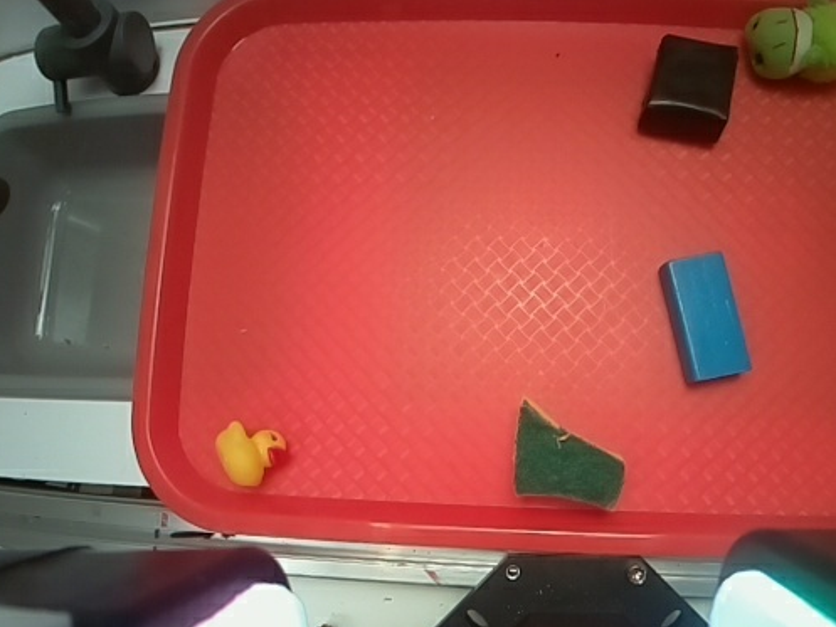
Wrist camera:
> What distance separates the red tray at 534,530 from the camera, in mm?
The distance from the camera to the red tray at 534,530 is 268 millimetres.
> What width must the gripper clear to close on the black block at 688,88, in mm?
In reality, the black block at 688,88 is 44 millimetres wide.
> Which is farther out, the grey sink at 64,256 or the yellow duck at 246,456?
Of the grey sink at 64,256 and the yellow duck at 246,456, the one with the larger depth is the grey sink.
